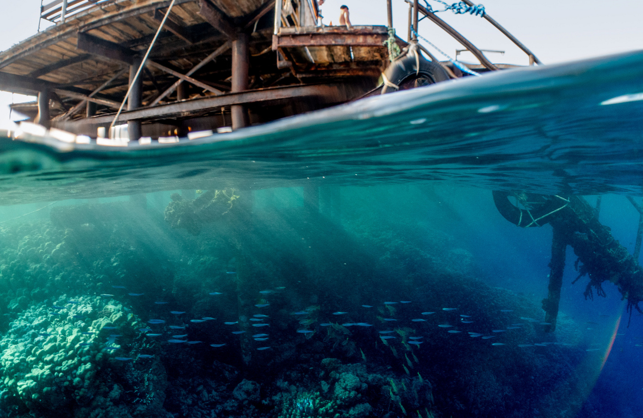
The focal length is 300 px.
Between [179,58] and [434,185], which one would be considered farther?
[434,185]

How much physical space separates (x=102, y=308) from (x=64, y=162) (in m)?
8.06

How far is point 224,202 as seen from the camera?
16.2 meters

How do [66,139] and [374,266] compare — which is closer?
[66,139]

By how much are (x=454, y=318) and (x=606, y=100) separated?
12167 mm

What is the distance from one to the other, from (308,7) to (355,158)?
3.88 metres

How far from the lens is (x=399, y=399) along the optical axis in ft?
28.3

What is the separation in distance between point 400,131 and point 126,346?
9.84 m

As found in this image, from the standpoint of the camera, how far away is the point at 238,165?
6.10 m

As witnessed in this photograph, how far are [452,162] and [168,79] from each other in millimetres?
8210

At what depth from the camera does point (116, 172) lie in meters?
5.97

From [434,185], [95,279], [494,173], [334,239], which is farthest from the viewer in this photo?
[334,239]

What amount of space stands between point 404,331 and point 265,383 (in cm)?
514

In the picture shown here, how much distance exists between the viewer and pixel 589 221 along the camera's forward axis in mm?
12267

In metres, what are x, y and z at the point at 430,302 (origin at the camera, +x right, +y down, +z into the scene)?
(5.12, 4.35, 14.53)

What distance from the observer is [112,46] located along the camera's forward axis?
6.63 metres

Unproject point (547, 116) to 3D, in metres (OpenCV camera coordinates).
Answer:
(2.59, -1.06, 3.50)

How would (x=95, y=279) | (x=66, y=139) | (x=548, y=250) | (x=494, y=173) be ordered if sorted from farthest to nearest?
(x=548, y=250) → (x=95, y=279) → (x=494, y=173) → (x=66, y=139)

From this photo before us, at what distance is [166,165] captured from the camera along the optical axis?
5.44 meters

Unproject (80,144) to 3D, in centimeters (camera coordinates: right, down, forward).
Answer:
(-280, -76, 337)

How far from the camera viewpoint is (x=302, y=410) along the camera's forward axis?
8.12 m

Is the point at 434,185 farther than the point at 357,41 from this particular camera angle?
Yes

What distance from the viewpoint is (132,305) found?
10.9 m
